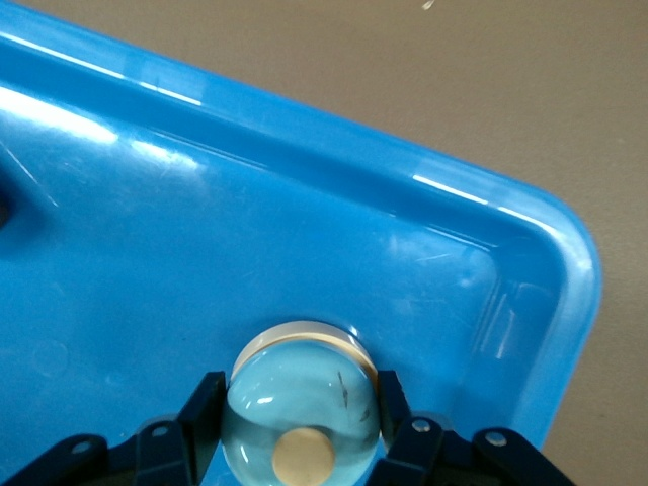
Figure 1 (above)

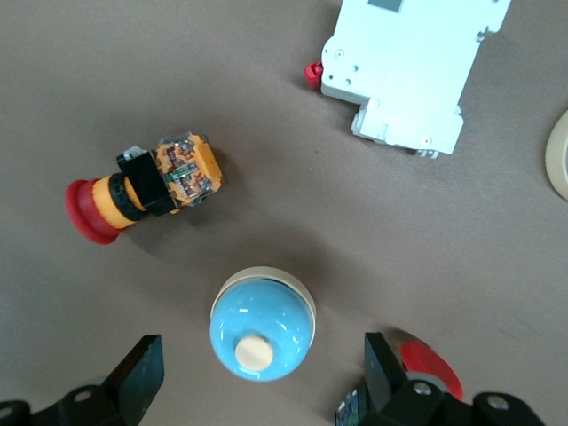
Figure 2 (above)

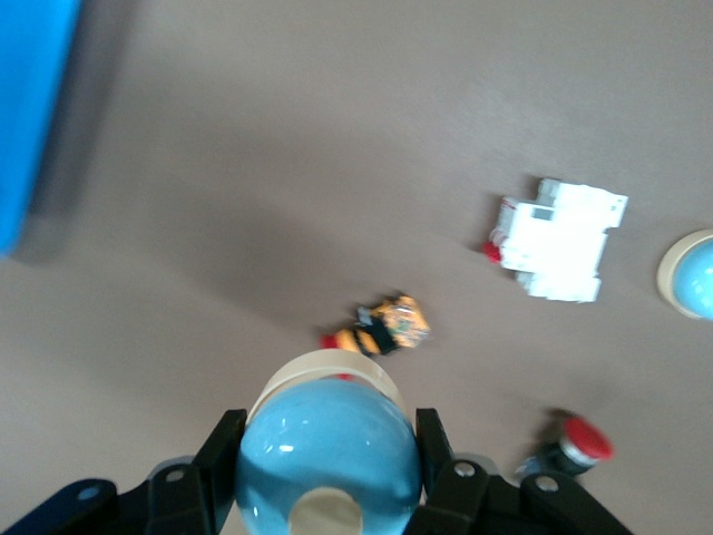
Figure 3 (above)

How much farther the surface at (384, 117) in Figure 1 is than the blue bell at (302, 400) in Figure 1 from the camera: 35 mm.
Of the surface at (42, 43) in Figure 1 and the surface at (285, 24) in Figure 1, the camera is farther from the surface at (285, 24) in Figure 1.
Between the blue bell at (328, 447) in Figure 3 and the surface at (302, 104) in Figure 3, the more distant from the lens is the surface at (302, 104) in Figure 3.
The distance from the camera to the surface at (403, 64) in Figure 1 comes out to 162 mm.
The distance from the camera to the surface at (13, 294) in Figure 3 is 356 mm.
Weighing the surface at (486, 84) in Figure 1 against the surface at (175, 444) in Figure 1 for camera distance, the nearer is the surface at (175, 444) in Figure 1.
